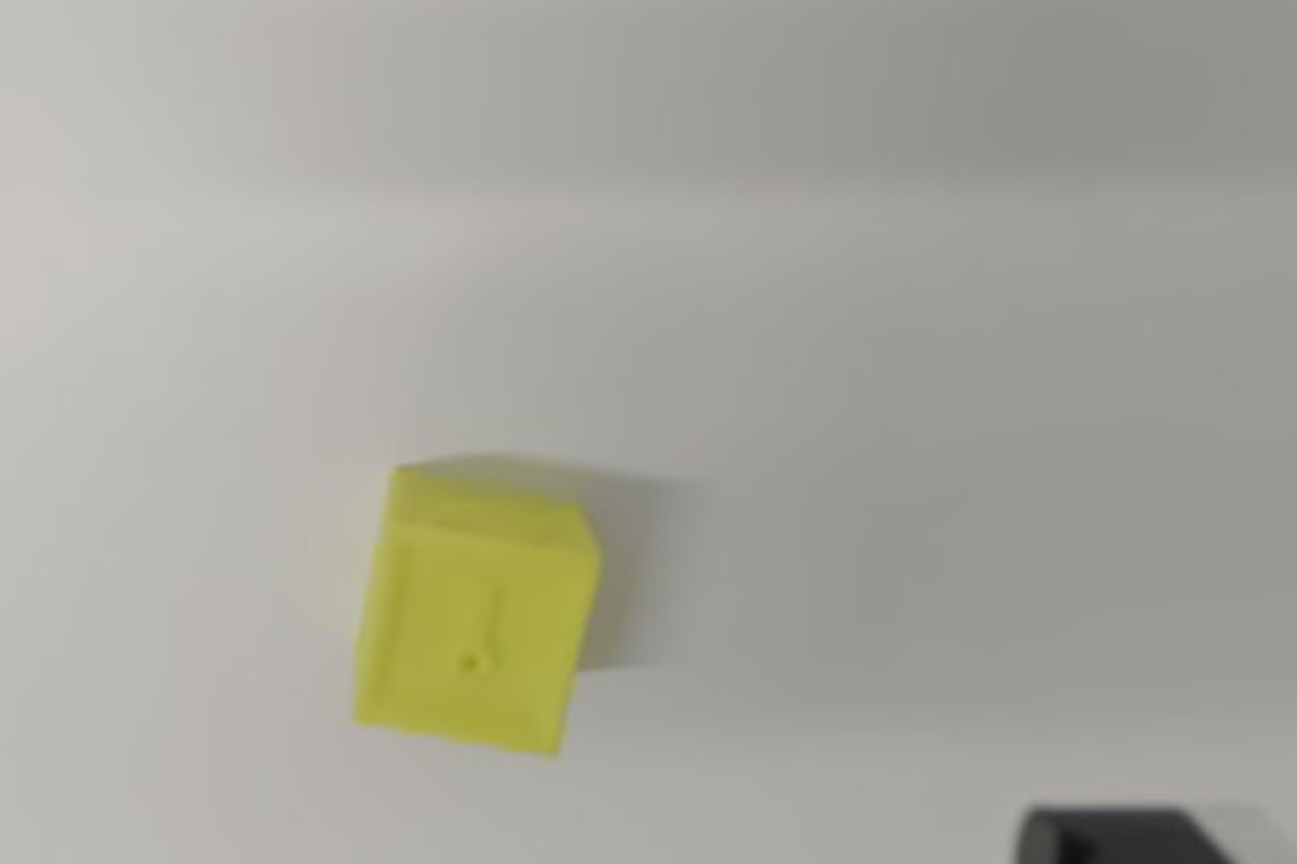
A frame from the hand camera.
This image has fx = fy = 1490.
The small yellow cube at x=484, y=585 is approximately 5.4 cm in width.
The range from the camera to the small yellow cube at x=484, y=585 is 36.9 cm.
